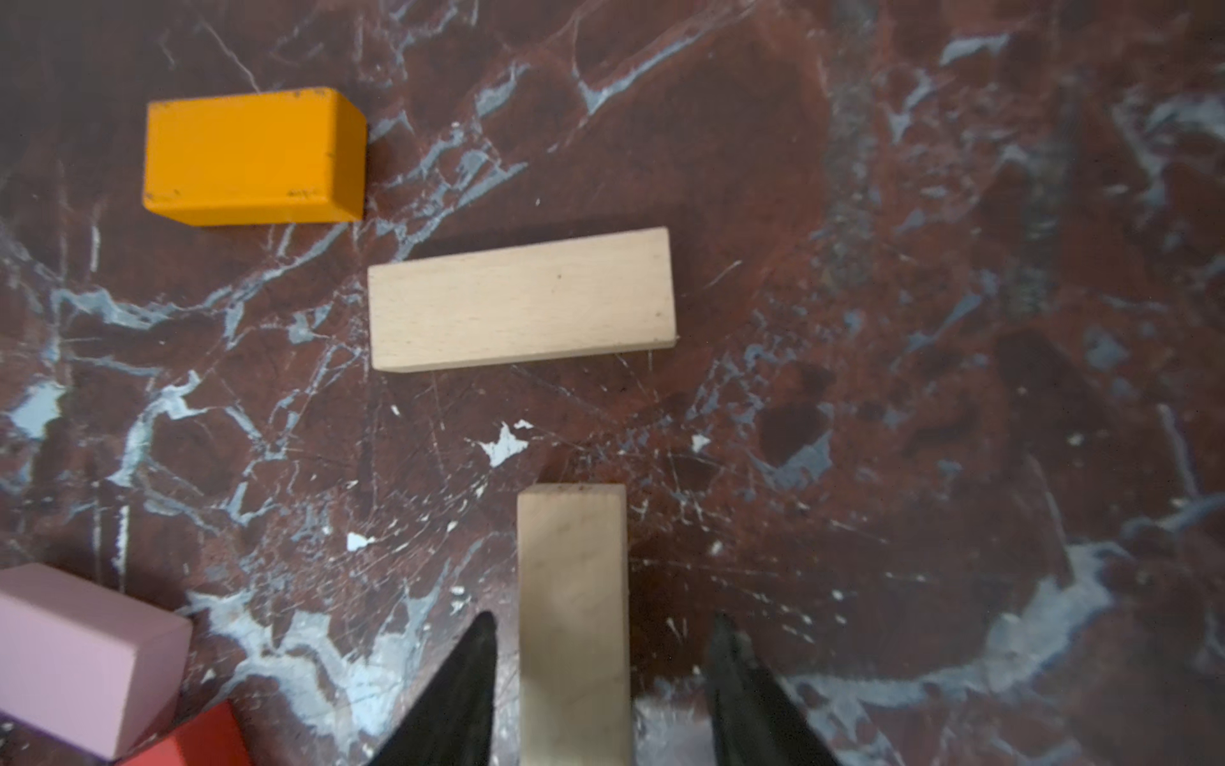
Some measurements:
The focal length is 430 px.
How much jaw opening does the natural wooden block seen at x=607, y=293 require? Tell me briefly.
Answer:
Around 0.026 m across.
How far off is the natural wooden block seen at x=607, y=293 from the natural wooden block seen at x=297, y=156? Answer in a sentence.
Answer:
It's about 0.089 m.
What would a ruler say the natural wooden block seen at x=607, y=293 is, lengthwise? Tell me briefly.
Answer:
close to 0.074 m
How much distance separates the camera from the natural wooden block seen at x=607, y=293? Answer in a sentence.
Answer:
Its depth is about 0.100 m.
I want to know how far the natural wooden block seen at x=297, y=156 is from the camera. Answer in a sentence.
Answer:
It's 0.113 m away.
